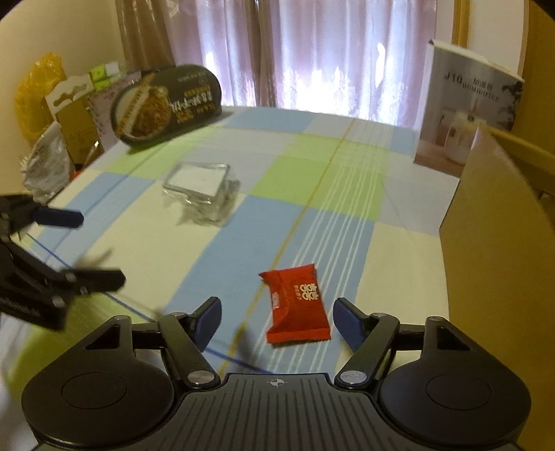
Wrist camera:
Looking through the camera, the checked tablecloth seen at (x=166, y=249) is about 9.8 inches away.
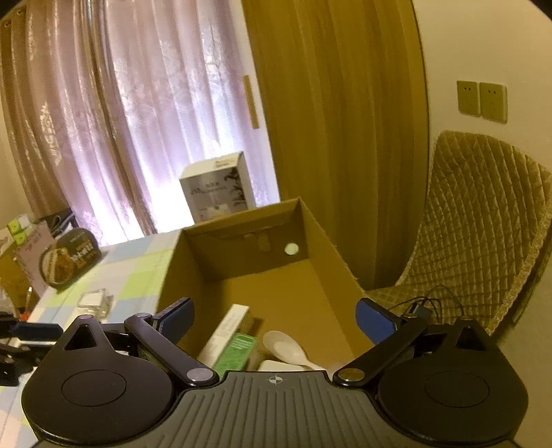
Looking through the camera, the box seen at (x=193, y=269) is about 17.1 inches away.
